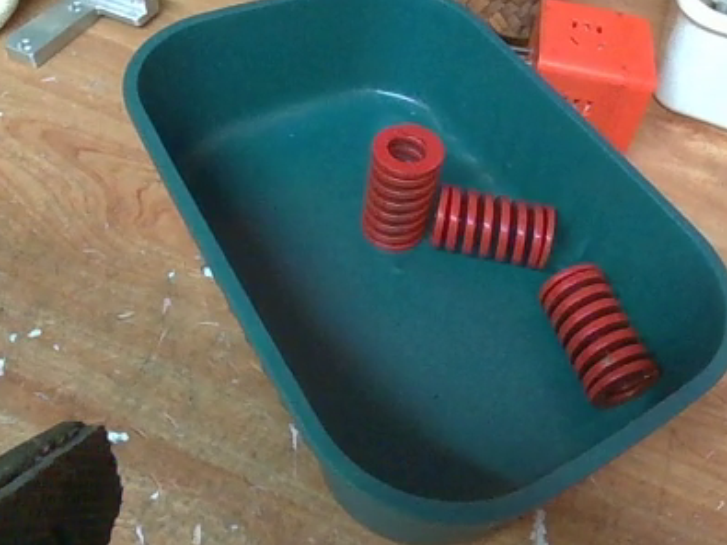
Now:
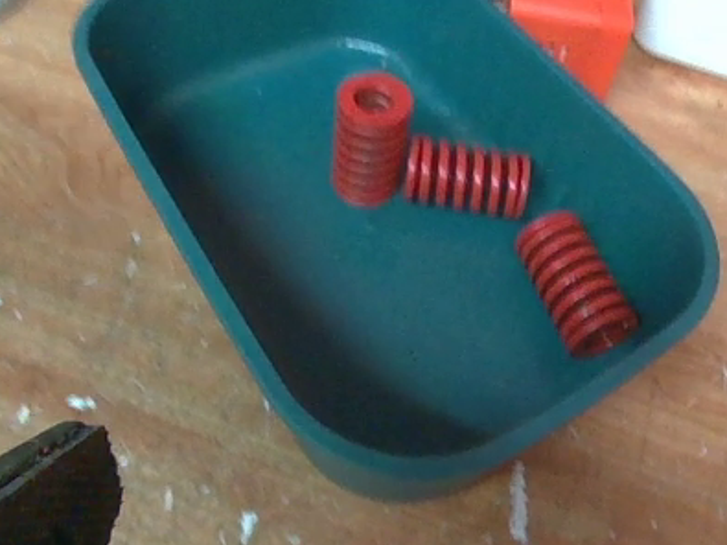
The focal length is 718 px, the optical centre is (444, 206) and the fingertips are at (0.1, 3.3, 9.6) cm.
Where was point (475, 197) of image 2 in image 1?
[501, 246]
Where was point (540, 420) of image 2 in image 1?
[563, 470]
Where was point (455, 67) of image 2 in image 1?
[483, 119]
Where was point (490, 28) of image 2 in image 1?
[517, 83]
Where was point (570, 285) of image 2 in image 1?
[592, 335]
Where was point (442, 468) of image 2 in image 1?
[466, 513]
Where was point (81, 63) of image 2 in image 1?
[131, 106]
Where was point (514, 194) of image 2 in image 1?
[538, 244]
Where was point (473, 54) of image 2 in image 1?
[501, 107]
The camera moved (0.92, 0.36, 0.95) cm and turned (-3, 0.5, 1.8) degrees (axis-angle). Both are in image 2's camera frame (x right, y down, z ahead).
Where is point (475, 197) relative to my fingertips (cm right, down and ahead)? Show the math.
Same point in image 1: (501, 246)
Lens distortion: small
Corrected for the turn = (501, 246) rotated by (3, -0.5, -1.8) degrees = (495, 207)
Parallax in x = 495 − 475 = 20 px
Pixels from centre = 495 − 444 = 51 px
Depth = (focal length × move right − pixels from centre × move ahead) ÷ parallax = (718 × 0.92 − 51 × 0.95) ÷ 20 = (660.56 − 48.45) ÷ 20 = 612.11 ÷ 20 = 30.6 cm
Right of the camera = (x − centre x) × depth ÷ focal length = (475 − 444) × 30.6 ÷ 718 = 1.3 cm
Down from the camera = (y − centre y) × depth ÷ focal length = (197 − 206) × 30.6 ÷ 718 = -0.4 cm
Offset = (right, down, depth) − fingertips = (1.3, -0.4, 30.6) − (0.1, 3.3, 9.6) = (1.2, -3.7, 21.0) cm
Is that point where the fingertips would close? no
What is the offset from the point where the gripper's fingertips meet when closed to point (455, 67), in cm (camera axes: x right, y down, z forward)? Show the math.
Same point in image 1: (483, 119)
Lens distortion: small
Corrected for the turn = (483, 119) rotated by (3, -0.5, -1.8) degrees = (474, 80)
Parallax in x = 474 − 455 = 19 px
Pixels from centre = 474 − 444 = 30 px
Depth = (focal length × move right − pixels from centre × move ahead) ÷ parallax = (718 × 0.92 − 30 × 0.95) ÷ 19 = (660.56 − 28.5) ÷ 19 = 632.06 ÷ 19 = 33.3 cm
Right of the camera = (x − centre x) × depth ÷ focal length = (455 − 444) × 33.3 ÷ 718 = 0.5 cm
Down from the camera = (y − centre y) × depth ÷ focal length = (67 − 206) × 33.3 ÷ 718 = -6.4 cm
Offset = (right, down, depth) − fingertips = (0.5, -6.4, 33.3) − (0.1, 3.3, 9.6) = (0.4, -9.7, 23.7) cm
Is that point where the fingertips would close? no
